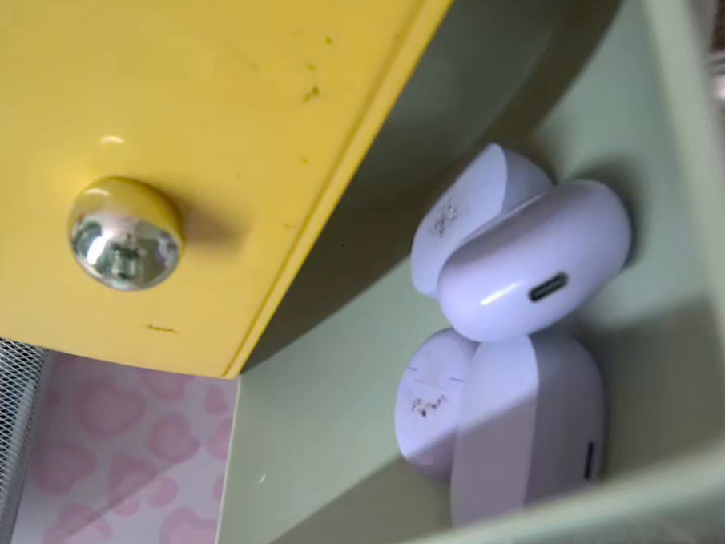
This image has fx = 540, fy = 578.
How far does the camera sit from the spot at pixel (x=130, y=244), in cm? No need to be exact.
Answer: Estimated at 12 cm.
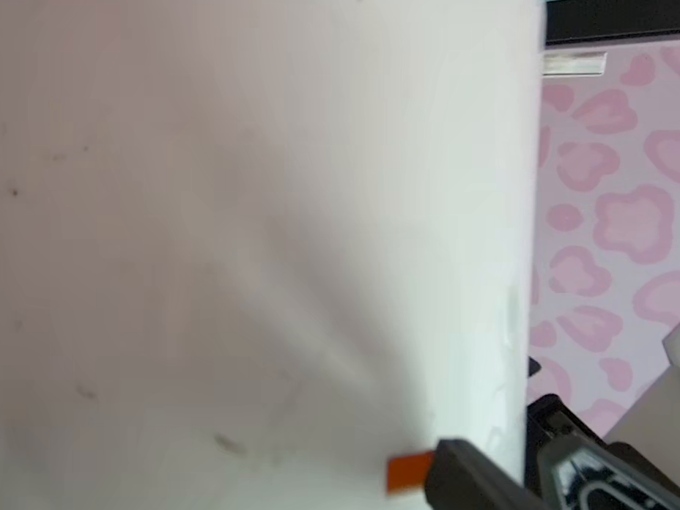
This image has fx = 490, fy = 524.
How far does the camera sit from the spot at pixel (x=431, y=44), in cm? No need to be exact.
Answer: Estimated at 10 cm.
